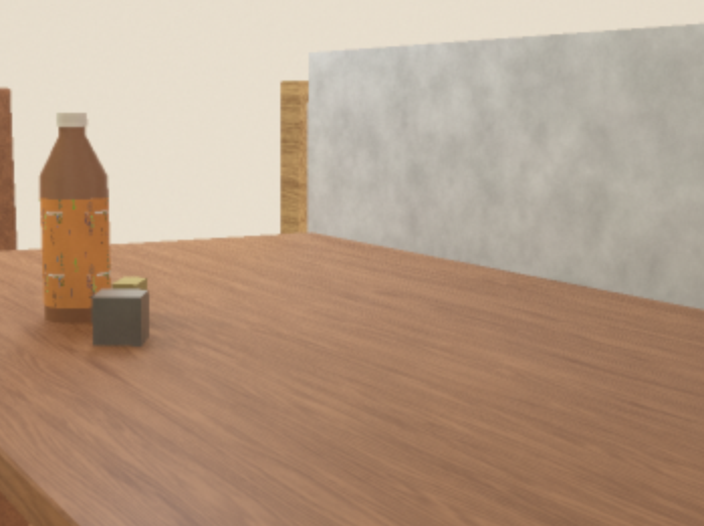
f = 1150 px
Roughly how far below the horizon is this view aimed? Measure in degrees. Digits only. 8
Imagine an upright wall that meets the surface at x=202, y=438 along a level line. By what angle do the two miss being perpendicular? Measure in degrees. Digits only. 0
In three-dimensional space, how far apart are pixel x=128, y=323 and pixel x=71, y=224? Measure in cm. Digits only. 14.8
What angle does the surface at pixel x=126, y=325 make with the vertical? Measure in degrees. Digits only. 0
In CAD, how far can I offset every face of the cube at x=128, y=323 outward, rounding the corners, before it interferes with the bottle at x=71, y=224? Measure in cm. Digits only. 6.9
